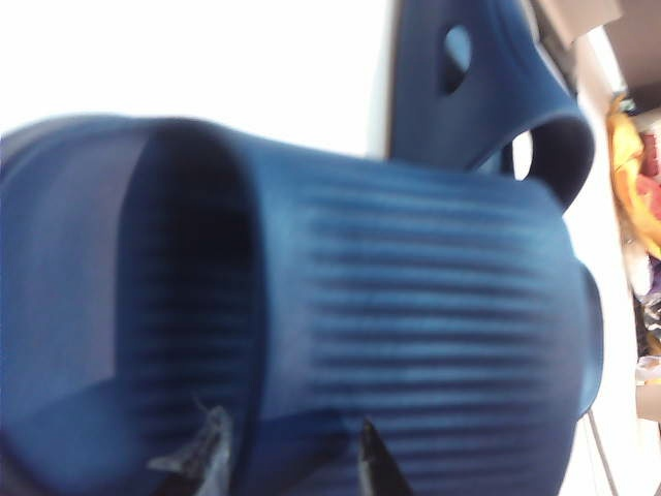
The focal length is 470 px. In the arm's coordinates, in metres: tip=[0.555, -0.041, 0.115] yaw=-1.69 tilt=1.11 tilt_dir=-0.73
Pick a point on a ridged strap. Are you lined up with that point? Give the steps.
Ridged strap: at (413, 290)
Where the gripper would land if lowered straight down: (287, 436)
Gap right in the image ≈ 0.021 m
Gap up in the image ≈ 0.033 m
Image right, in the arm's axes = (cos(yaw), sin(yaw)) = (cos(-1.69), sin(-1.69)) = (-0.119, -0.993)
Image up, in the arm's axes = (-sin(yaw), cos(yaw)) = (0.993, -0.119)
Move = gap right × image right + gap up × image up = 0.021 × (-0.119, -0.993) + 0.033 × (0.993, -0.119) = (0.030, -0.025) m
New position = tip + move = (0.555, -0.041) + (0.030, -0.025) = (0.585, -0.066) m
Length of the move = √(0.030² + (-0.025)²) = 0.039 m
Lined up (within 0.02 m)? 0.039 ≥ 0.02, so no
